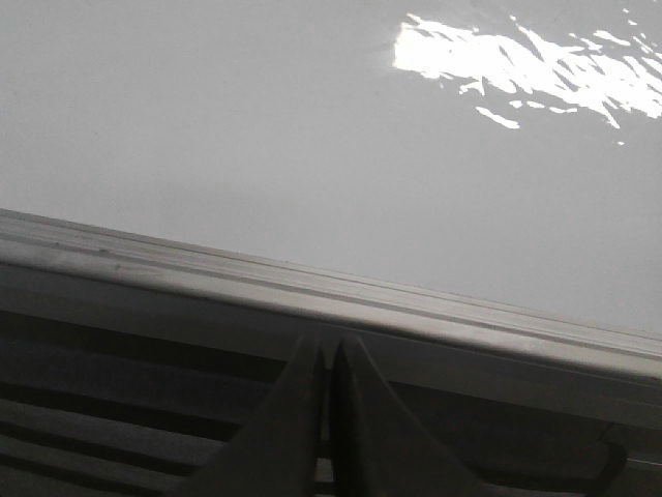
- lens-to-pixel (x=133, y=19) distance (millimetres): 206
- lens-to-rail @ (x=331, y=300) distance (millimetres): 195
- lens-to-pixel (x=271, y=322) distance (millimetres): 191
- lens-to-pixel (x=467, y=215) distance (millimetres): 209
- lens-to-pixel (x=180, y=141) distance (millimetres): 204
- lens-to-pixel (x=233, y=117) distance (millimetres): 206
